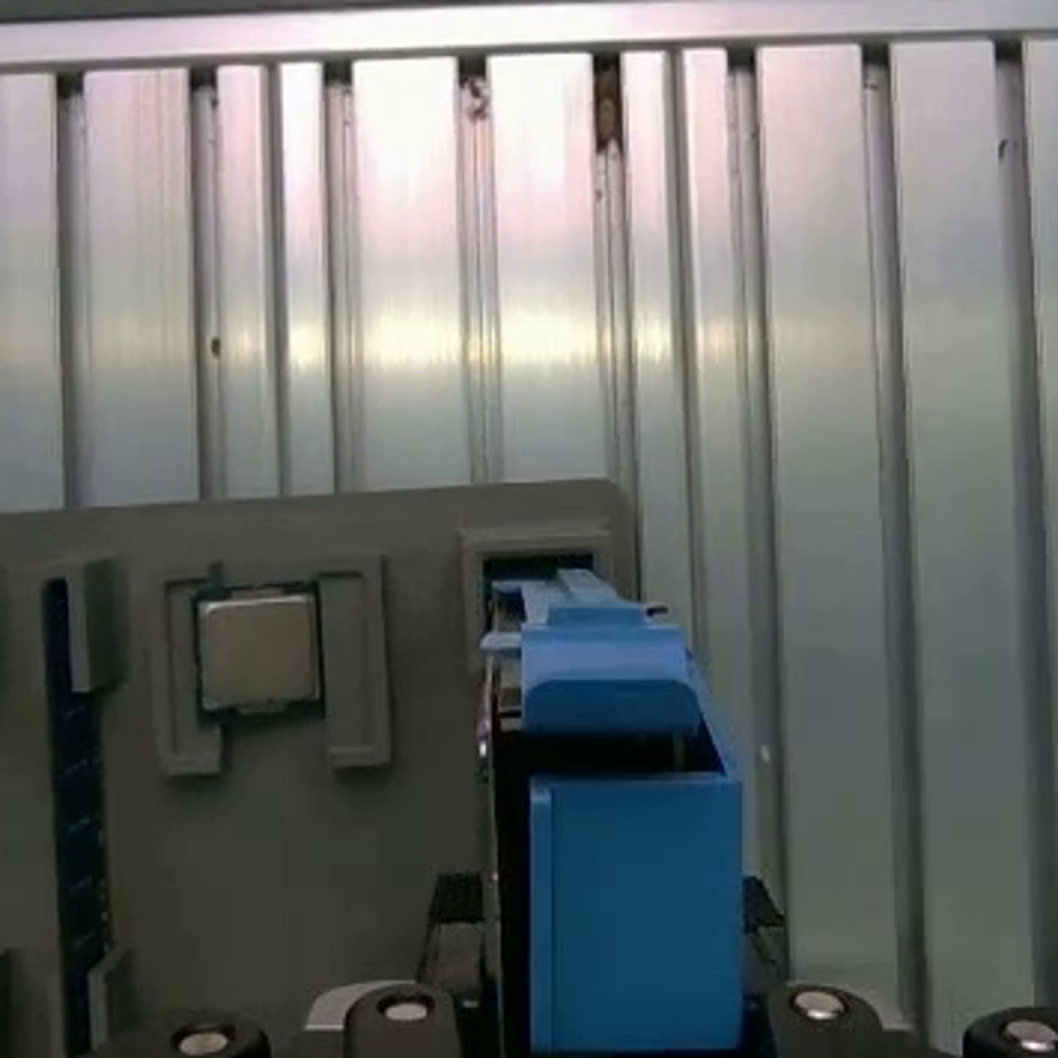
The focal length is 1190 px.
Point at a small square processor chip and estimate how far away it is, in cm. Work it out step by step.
Position in the image: (257, 654)
Opposite edges: (256, 591), (261, 713)
Span in the image = sqrt((261 - 256)^2 + (713 - 591)^2) = 122 px
Actual span: about 3.4 cm
Depth = focal length * actual span / span in the image = 1190 * 3.4 / 122 = 33.2 cm
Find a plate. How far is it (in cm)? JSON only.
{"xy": [257, 940], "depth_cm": 33.6}
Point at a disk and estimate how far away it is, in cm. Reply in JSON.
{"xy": [618, 850], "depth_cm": 11.3}
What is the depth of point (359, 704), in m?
0.330
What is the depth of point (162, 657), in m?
0.327
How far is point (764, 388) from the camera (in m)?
0.352
